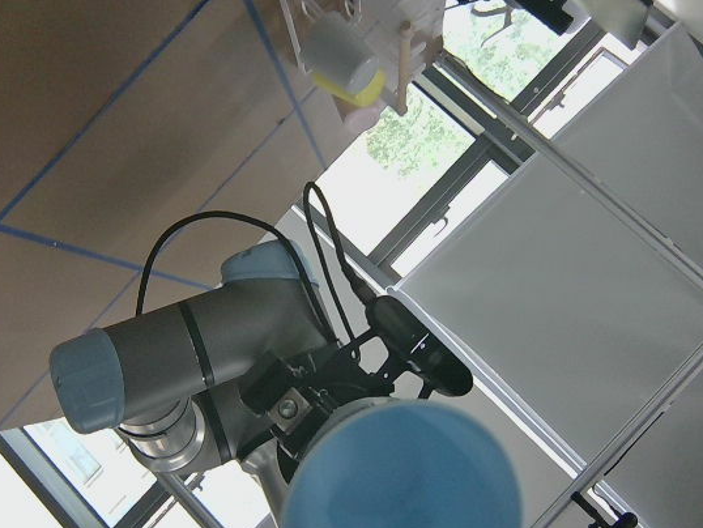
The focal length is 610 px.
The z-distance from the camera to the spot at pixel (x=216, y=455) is 62.9 cm.
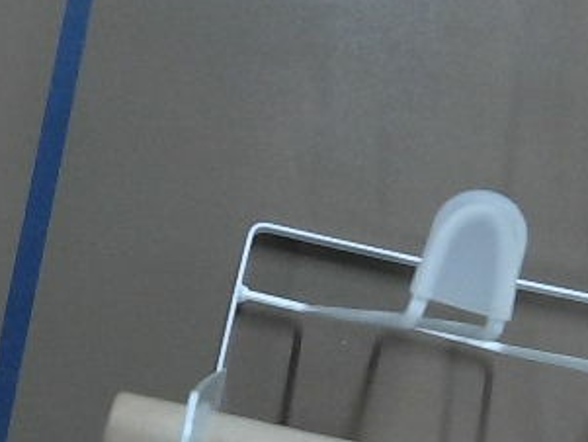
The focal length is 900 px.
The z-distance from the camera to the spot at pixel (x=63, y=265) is 33.7 cm.
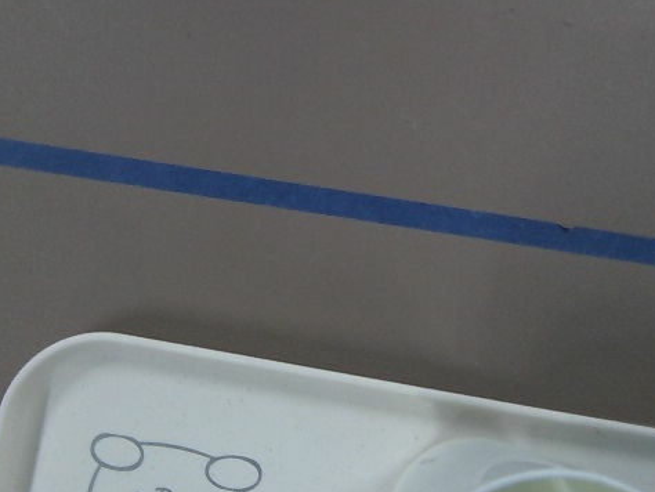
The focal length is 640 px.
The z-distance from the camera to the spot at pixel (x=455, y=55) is 23.9 cm.
